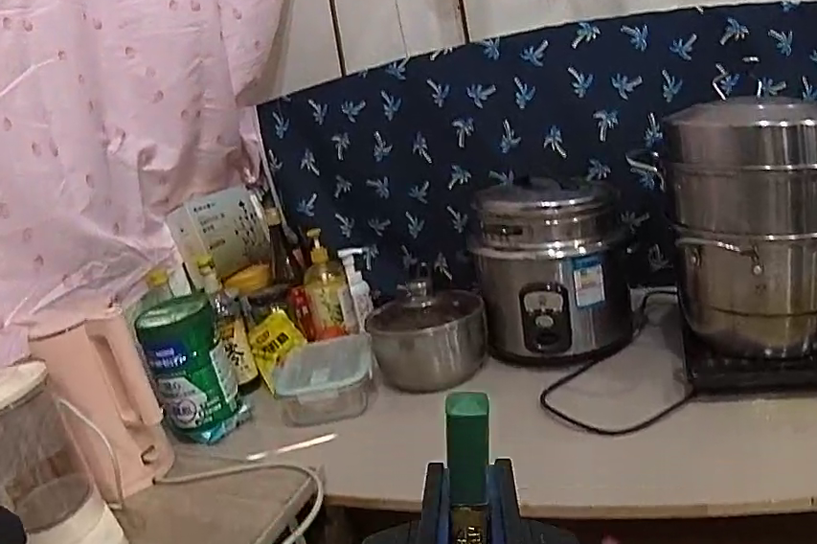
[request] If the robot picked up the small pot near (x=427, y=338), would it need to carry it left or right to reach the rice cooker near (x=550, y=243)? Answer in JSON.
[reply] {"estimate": "right"}
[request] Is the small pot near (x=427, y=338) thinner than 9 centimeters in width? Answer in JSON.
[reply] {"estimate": false}
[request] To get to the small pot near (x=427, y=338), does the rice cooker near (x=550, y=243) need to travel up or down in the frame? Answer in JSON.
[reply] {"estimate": "down"}
